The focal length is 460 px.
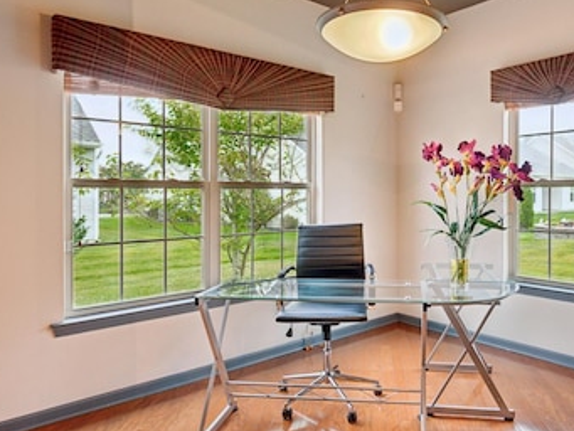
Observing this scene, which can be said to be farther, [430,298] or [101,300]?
[101,300]

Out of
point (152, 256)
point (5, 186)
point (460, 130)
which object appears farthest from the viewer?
point (460, 130)

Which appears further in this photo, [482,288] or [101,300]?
[101,300]

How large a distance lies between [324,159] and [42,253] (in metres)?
1.97

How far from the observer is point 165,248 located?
3054 millimetres

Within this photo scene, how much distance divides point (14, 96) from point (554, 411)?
3.25 meters

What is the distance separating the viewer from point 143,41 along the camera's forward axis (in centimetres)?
278

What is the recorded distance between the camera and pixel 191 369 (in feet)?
10.0

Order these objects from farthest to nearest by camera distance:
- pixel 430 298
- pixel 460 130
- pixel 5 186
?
pixel 460 130 > pixel 5 186 > pixel 430 298

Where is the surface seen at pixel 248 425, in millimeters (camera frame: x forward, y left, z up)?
(2479, 183, -1097)

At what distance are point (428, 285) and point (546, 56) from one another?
1.90 m

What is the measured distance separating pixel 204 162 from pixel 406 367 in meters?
1.96

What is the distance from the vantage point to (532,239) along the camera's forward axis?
3204 mm

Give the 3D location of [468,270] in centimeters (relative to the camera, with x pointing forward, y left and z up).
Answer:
(257, -107, -32)

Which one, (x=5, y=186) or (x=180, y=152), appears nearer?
(x=5, y=186)

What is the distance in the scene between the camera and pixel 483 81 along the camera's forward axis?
3.41 metres

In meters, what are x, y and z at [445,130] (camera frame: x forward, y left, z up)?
(3.69, -1.33, 0.71)

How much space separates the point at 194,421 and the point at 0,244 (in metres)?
1.30

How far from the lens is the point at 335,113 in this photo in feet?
12.2

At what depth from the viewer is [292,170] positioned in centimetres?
357

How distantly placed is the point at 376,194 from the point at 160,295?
195 centimetres

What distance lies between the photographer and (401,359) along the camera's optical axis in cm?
330

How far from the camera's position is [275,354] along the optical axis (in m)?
3.43
